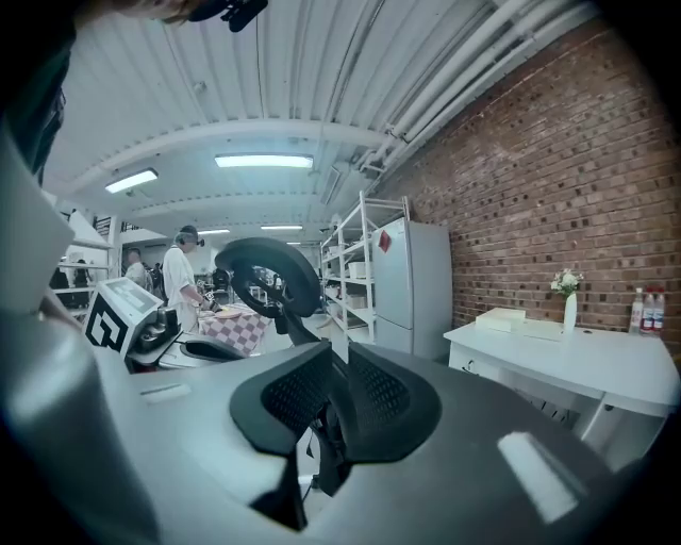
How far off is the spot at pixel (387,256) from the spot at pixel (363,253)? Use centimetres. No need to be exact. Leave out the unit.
119

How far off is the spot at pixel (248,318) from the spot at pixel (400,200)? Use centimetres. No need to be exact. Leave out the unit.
232

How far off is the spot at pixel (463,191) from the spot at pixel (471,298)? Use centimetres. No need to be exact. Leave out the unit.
96

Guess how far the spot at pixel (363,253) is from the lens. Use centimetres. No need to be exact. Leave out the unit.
258

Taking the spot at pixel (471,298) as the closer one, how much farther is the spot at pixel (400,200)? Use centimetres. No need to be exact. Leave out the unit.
92

